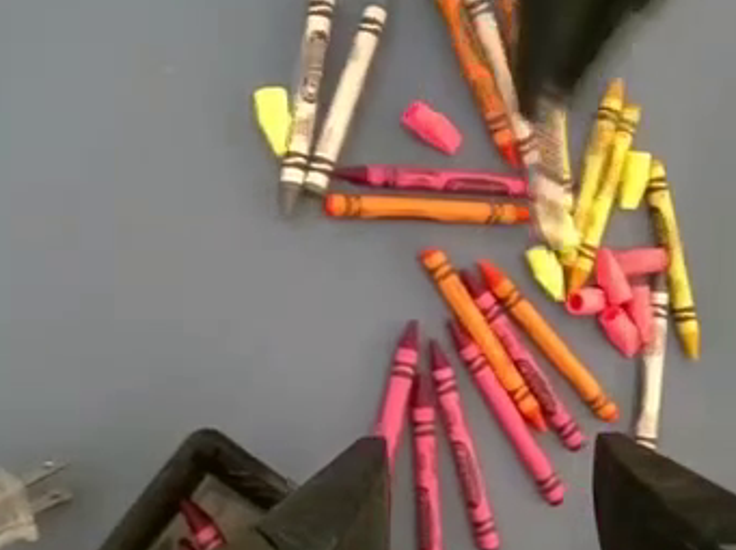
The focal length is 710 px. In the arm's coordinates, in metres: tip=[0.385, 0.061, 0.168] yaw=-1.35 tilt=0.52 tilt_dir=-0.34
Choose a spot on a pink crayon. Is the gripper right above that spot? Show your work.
Pink crayon: at (199, 527)
Spot straight below the gripper: (319, 436)
Error right in the picture ≈ -0.044 m
Error up in the picture ≈ -0.032 m
Picture right, in the arm's axes = (cos(yaw), sin(yaw)) = (cos(-1.35), sin(-1.35)) = (0.219, -0.976)
Picture up, in the arm's axes = (-sin(yaw), cos(yaw)) = (0.976, 0.219)
Move = error right * picture right + error up * picture up = -0.044 * (0.219, -0.976) + (-0.032) * (0.976, 0.219) = (-0.041, 0.036) m
Target = tip + move = (0.385, 0.061) + (-0.041, 0.036) = (0.344, 0.097) m
Distance to move = sqrt((-0.041)^2 + 0.036^2) = 0.055 m
Lined up (within 0.02 m)? 0.055 >= 0.02, so no
